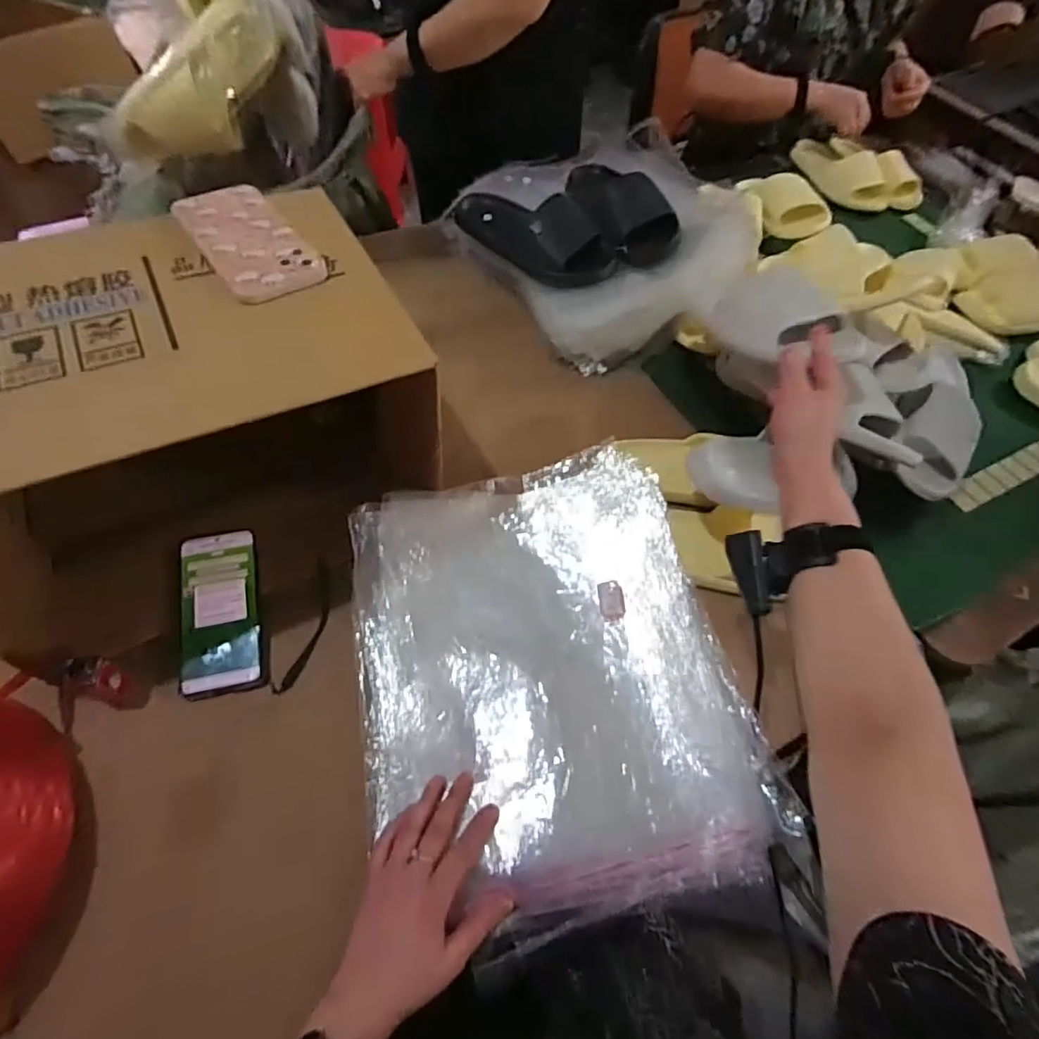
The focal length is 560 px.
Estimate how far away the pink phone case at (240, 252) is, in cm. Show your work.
Opposite edges: (172, 206), (327, 277)
Physical size parallel to the image plane ~ 15.3 cm
Size in pixels = sqrt((327 - 172)**2 + (277 - 206)**2) = 170 px
Depth = focal length * physical size / size in pixels = 560 * 15.3 / 170 = 50.4 cm
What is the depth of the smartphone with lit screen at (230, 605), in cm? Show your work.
Opposite edges: (214, 534), (223, 694)
Physical size parallel to the image plane ~ 15.9 cm
Size in pixels = sqrt((223 - 214)**2 + (694 - 534)**2) = 160 px
Depth = focal length * physical size / size in pixels = 560 * 15.9 / 160 = 55.6 cm
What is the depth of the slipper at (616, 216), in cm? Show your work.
Opposite edges: (584, 164), (662, 262)
Physical size parallel to the image plane ~ 19.4 cm
Size in pixels = sqrt((662 - 584)**2 + (262 - 164)**2) = 125 px
Depth = focal length * physical size / size in pixels = 560 * 19.4 / 125 = 86.9 cm
